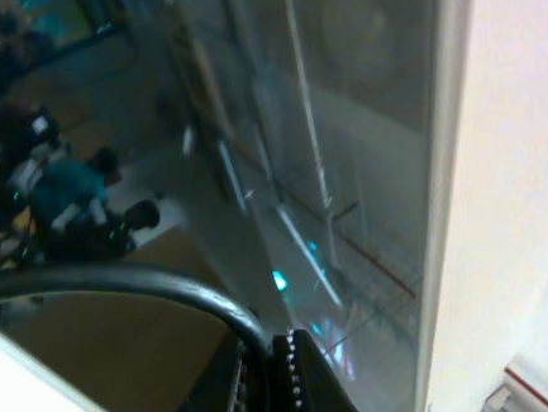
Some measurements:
Estimate the camera's range to point 357,108. No need to be exact. Say it as you would aloud.

two hundred twenty-seven centimetres

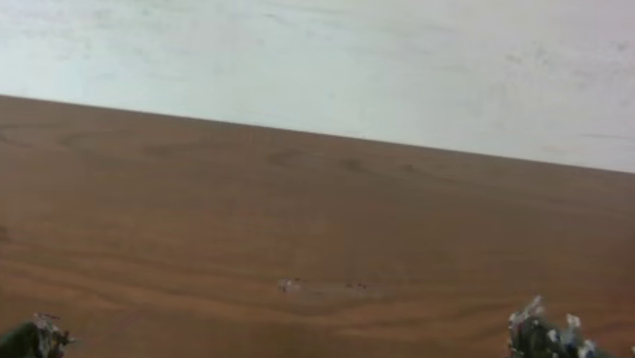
Estimate the camera's range to point 448,23. No need to be exact. Say it as you would aloud.

fifty-seven centimetres

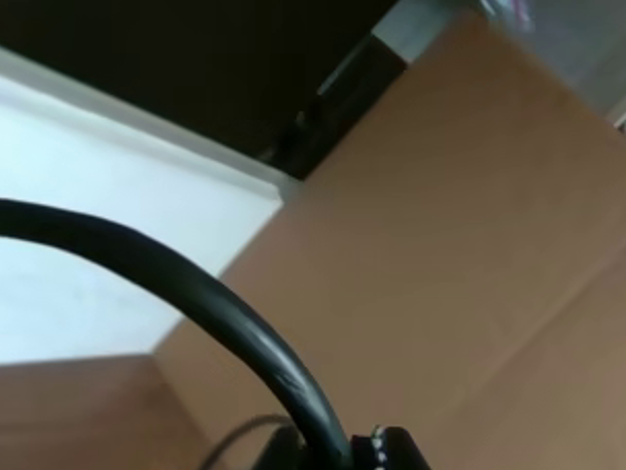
Estimate the camera's range to point 400,221. No need to be exact. Say it as you would aloud.

ninety-nine centimetres

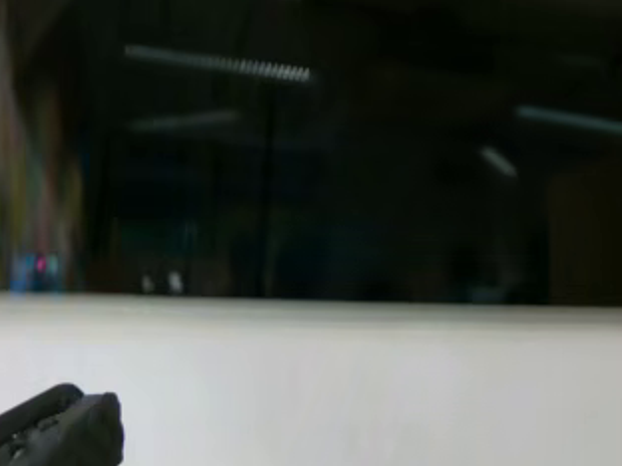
Estimate the camera's range to point 118,389. No need to be exact. Say it as you would aloud.

sixty-four centimetres

